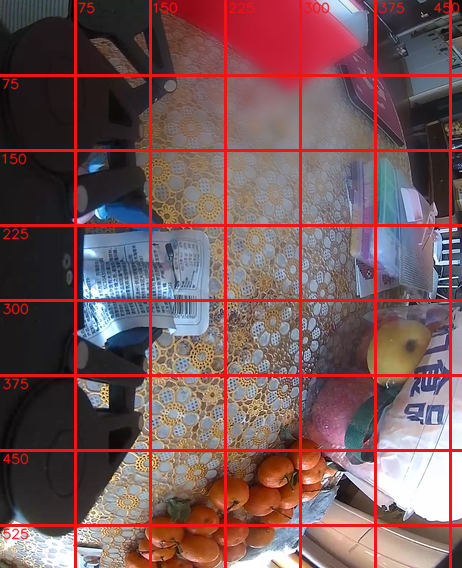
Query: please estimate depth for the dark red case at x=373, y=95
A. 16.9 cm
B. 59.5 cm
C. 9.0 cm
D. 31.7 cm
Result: D
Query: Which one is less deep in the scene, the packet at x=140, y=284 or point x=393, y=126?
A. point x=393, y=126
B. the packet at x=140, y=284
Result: B
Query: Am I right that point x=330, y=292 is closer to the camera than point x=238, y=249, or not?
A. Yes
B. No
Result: B
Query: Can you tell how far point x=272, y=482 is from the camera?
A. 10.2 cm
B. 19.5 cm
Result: B
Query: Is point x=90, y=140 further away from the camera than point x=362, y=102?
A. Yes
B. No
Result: B
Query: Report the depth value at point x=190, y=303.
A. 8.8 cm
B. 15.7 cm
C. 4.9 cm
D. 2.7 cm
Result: B
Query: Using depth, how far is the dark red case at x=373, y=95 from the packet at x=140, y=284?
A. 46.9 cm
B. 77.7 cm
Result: A
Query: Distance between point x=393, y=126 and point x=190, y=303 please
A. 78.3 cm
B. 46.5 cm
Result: B
